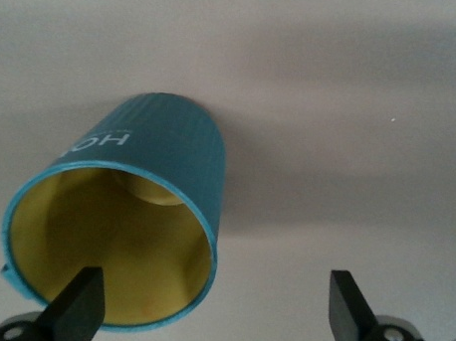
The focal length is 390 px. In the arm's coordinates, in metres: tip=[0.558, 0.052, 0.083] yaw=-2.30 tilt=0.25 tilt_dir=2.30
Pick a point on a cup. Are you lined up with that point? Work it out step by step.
Cup: at (126, 205)
Going straight down, the gripper lands at: (230, 182)
Error right in the image ≈ -0.062 m
Error up in the image ≈ -0.007 m
Image right, in the arm's axes = (cos(yaw), sin(yaw)) = (cos(-2.30), sin(-2.30)) = (-0.666, -0.746)
Image up, in the arm's axes = (-sin(yaw), cos(yaw)) = (0.746, -0.666)
Move = error right * image right + error up * image up = -0.062 * (-0.666, -0.746) + (-0.007) * (0.746, -0.666) = (0.036, 0.051) m
Goal = tip + move = (0.558, 0.052) + (0.036, 0.051) = (0.594, 0.103) m
Length of the move = sqrt(0.036^2 + 0.051^2) = 0.062 m
Lined up (within 0.02 m)? 0.062 >= 0.02, so no
